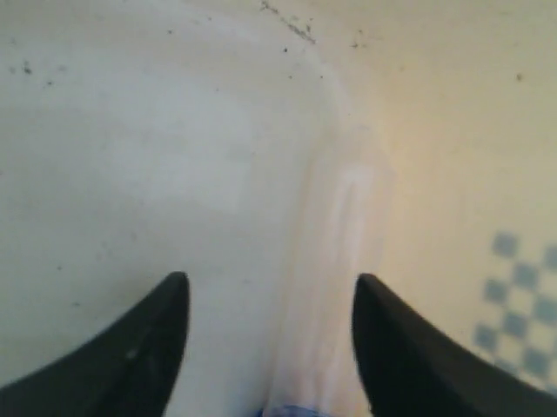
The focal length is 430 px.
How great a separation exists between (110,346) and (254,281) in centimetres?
7.0

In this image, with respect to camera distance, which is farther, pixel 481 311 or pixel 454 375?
pixel 481 311

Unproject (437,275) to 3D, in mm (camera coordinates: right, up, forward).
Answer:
(49, -26, 132)

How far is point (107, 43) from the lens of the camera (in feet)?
0.39

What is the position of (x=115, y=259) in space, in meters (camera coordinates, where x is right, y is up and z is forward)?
(-0.047, -0.020, 0.125)

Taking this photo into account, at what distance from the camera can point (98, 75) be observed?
0.388ft

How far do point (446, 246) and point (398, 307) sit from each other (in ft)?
0.14

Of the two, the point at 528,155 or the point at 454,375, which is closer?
the point at 454,375

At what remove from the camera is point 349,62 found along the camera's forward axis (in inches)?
5.90

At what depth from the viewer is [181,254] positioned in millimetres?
133

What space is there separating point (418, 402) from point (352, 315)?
0.150 feet

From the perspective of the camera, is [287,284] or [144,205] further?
[287,284]

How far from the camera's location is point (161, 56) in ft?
0.41

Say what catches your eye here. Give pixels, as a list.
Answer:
- clear capped tube (336, 261)

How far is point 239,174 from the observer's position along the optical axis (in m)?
0.14

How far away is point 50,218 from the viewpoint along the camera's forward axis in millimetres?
117

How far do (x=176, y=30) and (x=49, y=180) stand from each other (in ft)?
0.18

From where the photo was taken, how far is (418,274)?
0.456 feet
